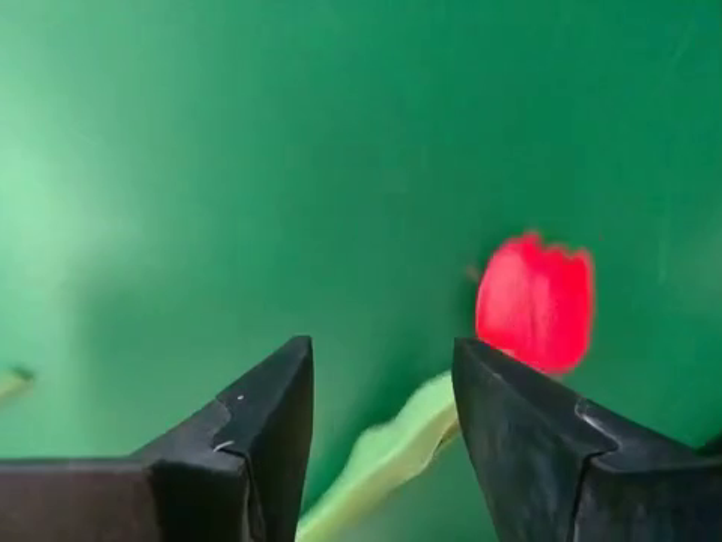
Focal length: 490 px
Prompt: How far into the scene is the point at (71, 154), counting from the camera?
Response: about 0.133 m

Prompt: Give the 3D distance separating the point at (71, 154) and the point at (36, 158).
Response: about 0.009 m

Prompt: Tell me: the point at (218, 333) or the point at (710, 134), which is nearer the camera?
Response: the point at (218, 333)

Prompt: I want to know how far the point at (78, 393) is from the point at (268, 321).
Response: about 0.060 m

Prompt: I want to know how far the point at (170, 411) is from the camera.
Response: about 0.148 m

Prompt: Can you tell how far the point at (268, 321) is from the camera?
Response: about 0.155 m

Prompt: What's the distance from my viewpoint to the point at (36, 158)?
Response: about 0.131 m

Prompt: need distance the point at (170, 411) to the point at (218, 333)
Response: about 0.028 m

